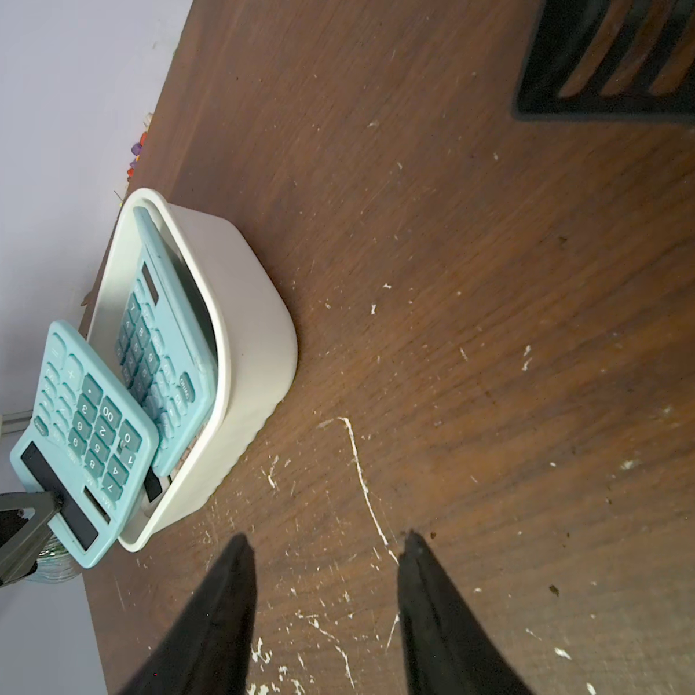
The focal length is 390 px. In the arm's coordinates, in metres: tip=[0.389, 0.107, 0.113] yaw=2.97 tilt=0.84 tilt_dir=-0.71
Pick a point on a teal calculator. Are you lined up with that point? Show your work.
Teal calculator: at (88, 421)
Spot straight below the gripper: (490, 448)
Gap right in the picture ≈ -0.230 m
Gap up in the picture ≈ -0.016 m (measured parallel to the ground, though from here the point appears above the landing spot)
Picture right, in the arm's axes = (cos(yaw), sin(yaw)) = (cos(2.97), sin(2.97)) = (-0.985, 0.171)
Picture up, in the arm's axes = (-sin(yaw), cos(yaw)) = (-0.171, -0.985)
Move = gap right · picture right + gap up · picture up = -0.230 · (-0.985, 0.171) + (-0.016) · (-0.171, -0.985) = (0.229, -0.024) m
Goal = tip + move = (0.389, 0.107) + (0.229, -0.024) = (0.618, 0.083) m
Distance to move = √(0.229² + (-0.024)²) = 0.230 m
Lined up (within 0.02 m)? 0.230 ≥ 0.02, so no
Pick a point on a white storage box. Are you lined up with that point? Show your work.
White storage box: at (251, 336)
Spot straight below the gripper: (490, 448)
Gap right in the picture ≈ -0.111 m
Gap up in the picture ≈ 0.043 m
Picture right, in the arm's axes = (cos(yaw), sin(yaw)) = (cos(2.97), sin(2.97)) = (-0.985, 0.171)
Picture up, in the arm's axes = (-sin(yaw), cos(yaw)) = (-0.171, -0.985)
Move = gap right · picture right + gap up · picture up = -0.111 · (-0.985, 0.171) + 0.043 · (-0.171, -0.985) = (0.102, -0.061) m
Goal = tip + move = (0.389, 0.107) + (0.102, -0.061) = (0.491, 0.046) m
Distance to move = √(0.102² + (-0.061)²) = 0.119 m
Lined up (within 0.02 m)? 0.119 ≥ 0.02, so no
